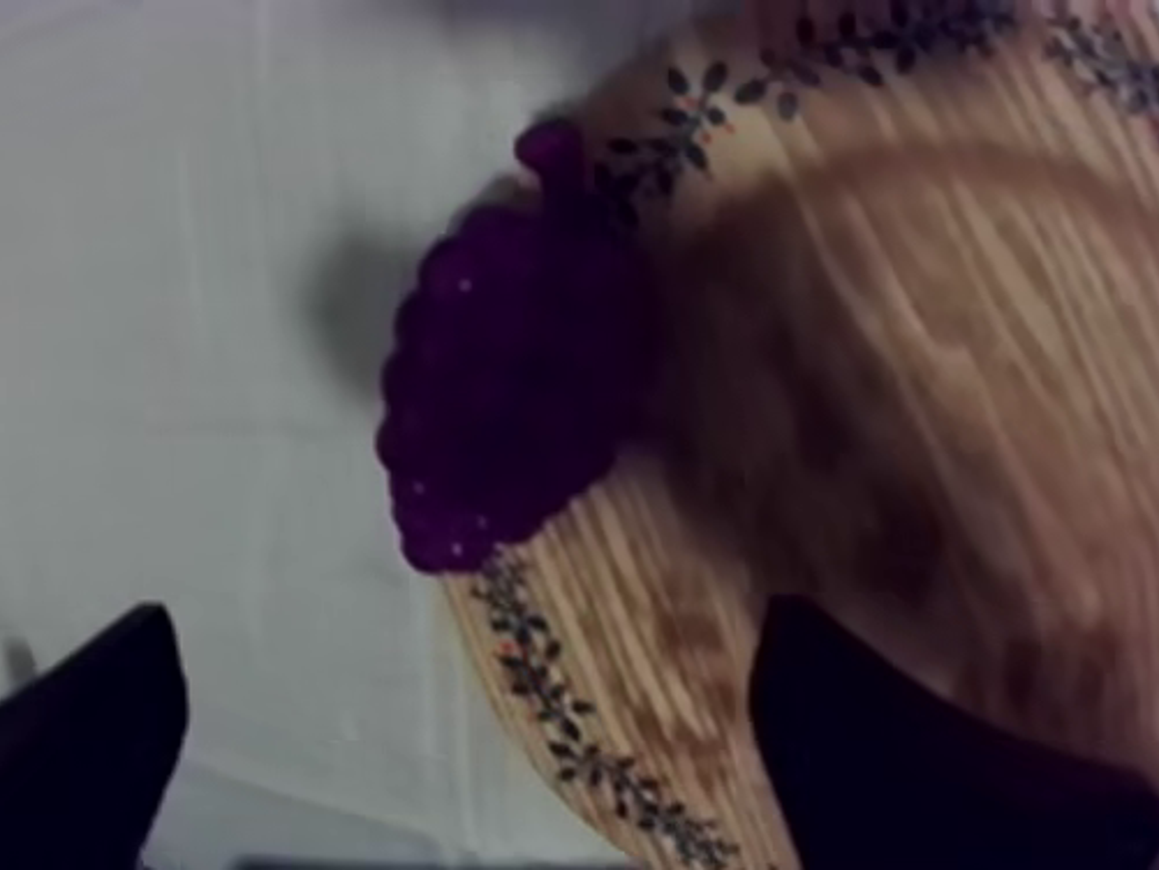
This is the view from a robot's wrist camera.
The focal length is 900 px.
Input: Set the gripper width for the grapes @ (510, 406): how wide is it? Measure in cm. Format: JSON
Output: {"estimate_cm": 6.5}
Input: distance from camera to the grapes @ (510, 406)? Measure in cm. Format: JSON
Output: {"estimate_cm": 21.1}
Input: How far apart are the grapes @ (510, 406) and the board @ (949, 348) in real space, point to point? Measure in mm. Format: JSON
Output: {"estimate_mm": 117}
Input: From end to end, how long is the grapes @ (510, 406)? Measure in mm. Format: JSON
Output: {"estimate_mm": 96}
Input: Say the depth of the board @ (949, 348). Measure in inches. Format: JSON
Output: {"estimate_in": 8.5}
